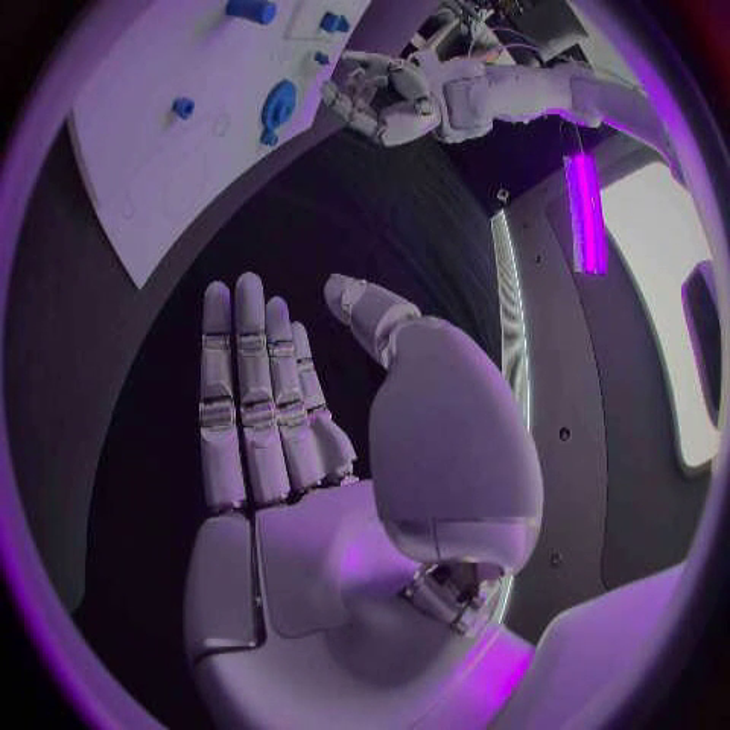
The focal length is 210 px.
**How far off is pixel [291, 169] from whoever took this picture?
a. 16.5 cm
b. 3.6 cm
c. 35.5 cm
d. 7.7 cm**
c

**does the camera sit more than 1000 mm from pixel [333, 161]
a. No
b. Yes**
a

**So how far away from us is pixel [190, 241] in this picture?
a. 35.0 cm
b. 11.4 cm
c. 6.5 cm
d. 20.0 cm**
d

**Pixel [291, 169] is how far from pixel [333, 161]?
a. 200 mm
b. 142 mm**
b

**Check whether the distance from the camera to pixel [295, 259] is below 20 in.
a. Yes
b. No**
a

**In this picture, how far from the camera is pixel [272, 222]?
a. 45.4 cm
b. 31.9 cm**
b

